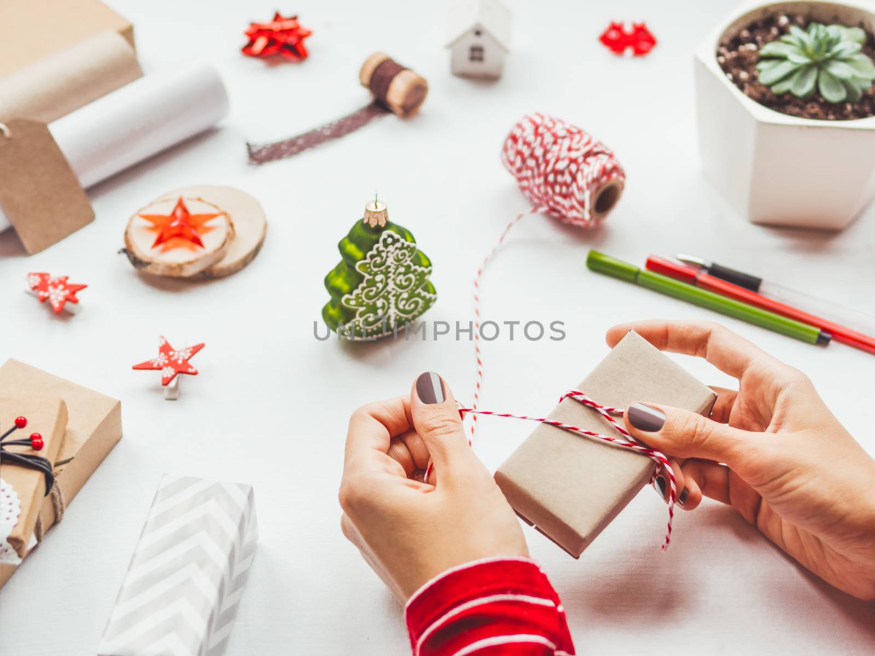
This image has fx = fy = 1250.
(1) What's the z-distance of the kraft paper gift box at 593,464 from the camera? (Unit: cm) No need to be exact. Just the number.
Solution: 59
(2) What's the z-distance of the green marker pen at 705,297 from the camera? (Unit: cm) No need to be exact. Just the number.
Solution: 72
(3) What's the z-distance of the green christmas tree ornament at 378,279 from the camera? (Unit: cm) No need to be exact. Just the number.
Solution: 68
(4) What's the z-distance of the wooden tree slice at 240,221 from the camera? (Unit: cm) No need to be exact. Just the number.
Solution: 75
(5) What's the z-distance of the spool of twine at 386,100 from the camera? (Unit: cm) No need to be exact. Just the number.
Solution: 81
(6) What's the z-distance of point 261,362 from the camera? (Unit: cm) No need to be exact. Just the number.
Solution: 70
